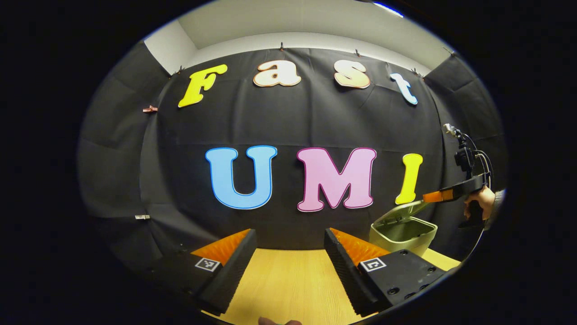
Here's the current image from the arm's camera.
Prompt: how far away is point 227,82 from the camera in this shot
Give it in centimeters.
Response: The depth is 61.5 centimeters.

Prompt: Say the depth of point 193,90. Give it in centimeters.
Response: The camera is 61.8 centimeters from point 193,90.

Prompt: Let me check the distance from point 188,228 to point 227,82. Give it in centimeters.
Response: 98.3 centimeters or so.

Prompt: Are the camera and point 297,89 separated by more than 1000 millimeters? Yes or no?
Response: No.

